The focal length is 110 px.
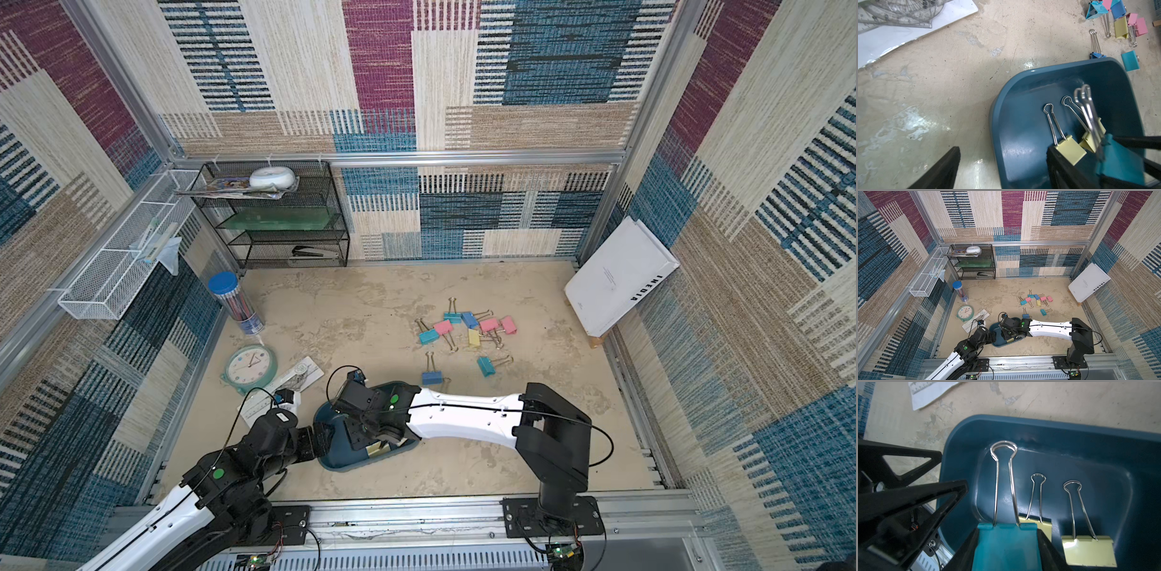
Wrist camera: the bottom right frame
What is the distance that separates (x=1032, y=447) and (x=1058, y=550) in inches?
5.77

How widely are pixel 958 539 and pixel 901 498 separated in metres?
0.106

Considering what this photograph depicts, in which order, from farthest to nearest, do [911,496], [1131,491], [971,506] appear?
[971,506] → [1131,491] → [911,496]

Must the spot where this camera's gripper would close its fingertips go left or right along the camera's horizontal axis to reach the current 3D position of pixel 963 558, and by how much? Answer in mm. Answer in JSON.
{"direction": "left", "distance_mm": 27}

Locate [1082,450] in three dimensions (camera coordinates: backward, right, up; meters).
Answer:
(-0.128, 0.090, 0.029)

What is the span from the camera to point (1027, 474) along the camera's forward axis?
16.7cm

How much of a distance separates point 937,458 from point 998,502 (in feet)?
0.382

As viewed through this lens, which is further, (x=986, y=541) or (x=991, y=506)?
(x=991, y=506)

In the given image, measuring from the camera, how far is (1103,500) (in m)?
0.139

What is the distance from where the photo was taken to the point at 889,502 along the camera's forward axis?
65mm

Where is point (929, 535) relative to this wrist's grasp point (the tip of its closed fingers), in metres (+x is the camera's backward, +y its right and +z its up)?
(-0.001, -0.071, 0.000)

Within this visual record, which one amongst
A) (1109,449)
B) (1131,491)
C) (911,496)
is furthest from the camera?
(1131,491)

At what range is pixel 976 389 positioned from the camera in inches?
7.49

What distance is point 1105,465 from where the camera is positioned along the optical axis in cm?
13.7

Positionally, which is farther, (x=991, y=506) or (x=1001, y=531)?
(x=991, y=506)

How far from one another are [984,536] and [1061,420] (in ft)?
0.545

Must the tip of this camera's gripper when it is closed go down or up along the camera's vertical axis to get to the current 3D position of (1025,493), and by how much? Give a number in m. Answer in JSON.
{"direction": "up", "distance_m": 0.025}

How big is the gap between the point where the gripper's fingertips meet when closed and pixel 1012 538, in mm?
15

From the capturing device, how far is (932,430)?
0.737 feet

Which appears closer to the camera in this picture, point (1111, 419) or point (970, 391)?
point (1111, 419)

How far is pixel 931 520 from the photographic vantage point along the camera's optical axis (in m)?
0.097

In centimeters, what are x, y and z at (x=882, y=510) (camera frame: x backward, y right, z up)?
(-6.4, -7.5, -2.0)

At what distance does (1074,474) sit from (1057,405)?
0.311 ft

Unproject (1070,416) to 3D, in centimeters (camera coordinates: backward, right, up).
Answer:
(-14.8, 8.8, 7.7)

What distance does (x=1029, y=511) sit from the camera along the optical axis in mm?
166

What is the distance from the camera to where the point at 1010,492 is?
176mm
